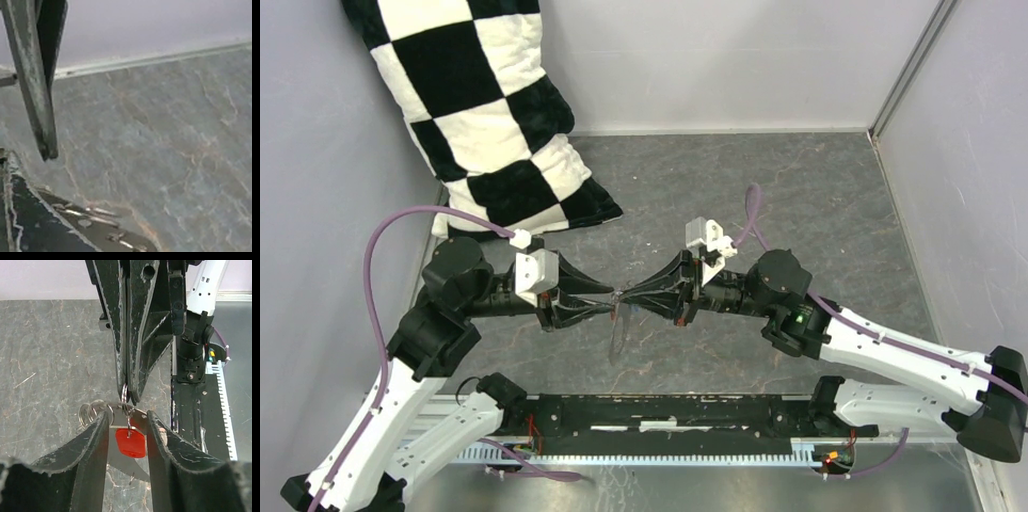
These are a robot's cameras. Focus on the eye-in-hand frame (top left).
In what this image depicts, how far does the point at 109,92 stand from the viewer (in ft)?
2.28

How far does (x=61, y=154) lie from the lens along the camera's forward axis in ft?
2.04

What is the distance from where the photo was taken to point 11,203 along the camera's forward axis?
0.10 meters

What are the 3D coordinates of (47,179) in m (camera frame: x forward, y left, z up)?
(0.596, 0.085, -0.057)

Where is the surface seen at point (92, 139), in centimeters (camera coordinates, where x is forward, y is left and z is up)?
(64.1, 4.0, -1.5)

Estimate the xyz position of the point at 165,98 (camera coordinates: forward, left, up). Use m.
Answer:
(0.689, -0.042, 0.034)

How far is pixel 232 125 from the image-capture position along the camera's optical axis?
654 mm

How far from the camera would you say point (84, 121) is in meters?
0.66

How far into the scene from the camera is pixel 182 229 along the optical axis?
55.3 cm

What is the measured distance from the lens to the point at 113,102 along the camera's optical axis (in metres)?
0.69

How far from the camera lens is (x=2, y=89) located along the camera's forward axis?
71.1 centimetres

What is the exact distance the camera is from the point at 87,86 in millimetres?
705
